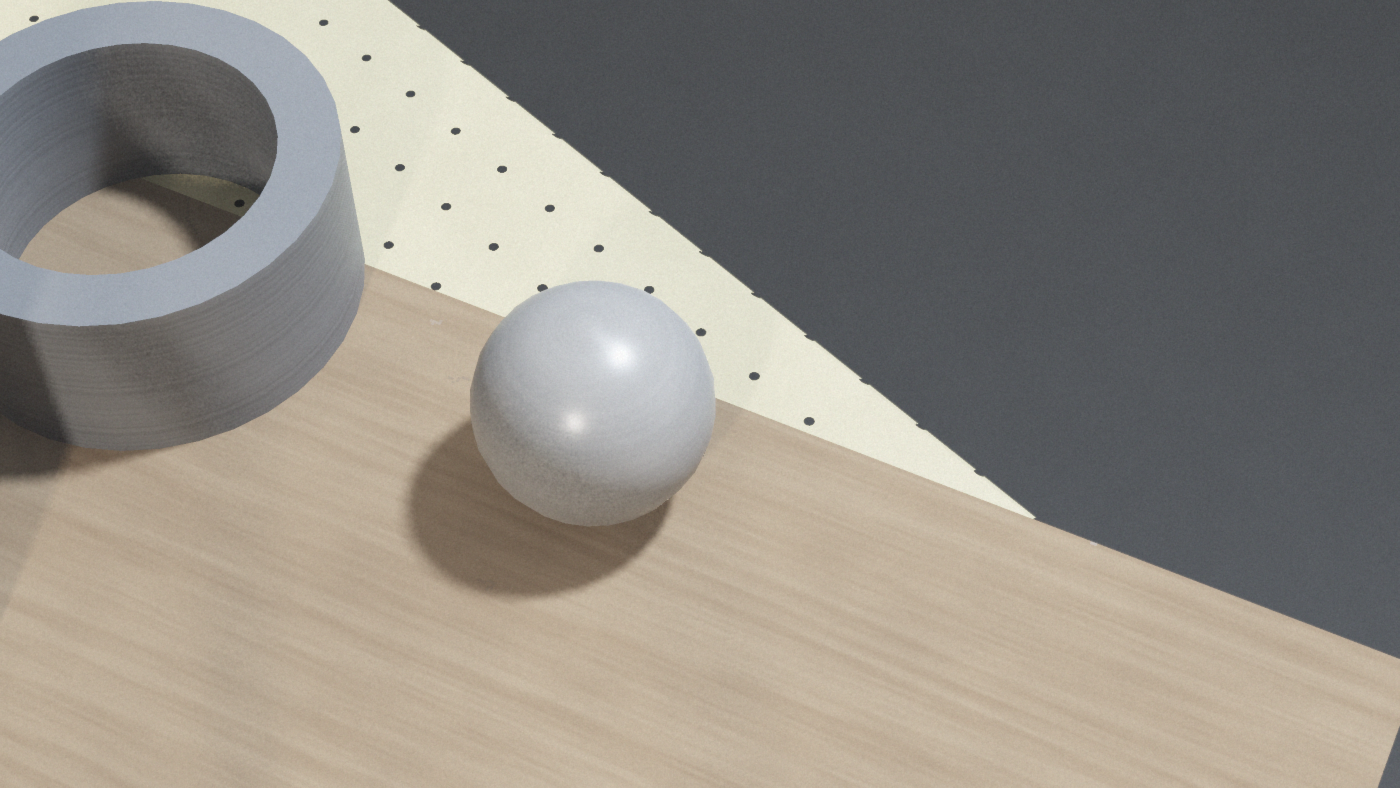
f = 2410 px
[request] distance camera the ball at pixel (x=592, y=403)
Roughly is fine.
[reply] 53 centimetres
[request] What's the depth to point (x=244, y=381)? Roughly is fine.
[reply] 58 centimetres
[request] Relative to the camera, is point (x=1122, y=706) nearer than point (x=1027, y=10)? Reply YES or NO.
[reply] YES
[request] how far between point (x=601, y=273) and the ball at pixel (x=592, y=403)
Roughly is fine.
[reply] 10 centimetres
[request] How far back from the lens is point (x=1225, y=270)? Roughly is fine.
[reply] 179 centimetres
[request] Estimate how far from the lens point (x=676, y=139) is. Roughly is fine.
[reply] 188 centimetres
[request] Of point (x=601, y=273) and point (x=631, y=387), which one is farther from the camera?
[reply] Point (x=601, y=273)
[request] Can you measure point (x=631, y=387) to point (x=1122, y=706)? Roughly is fine.
[reply] 13 centimetres
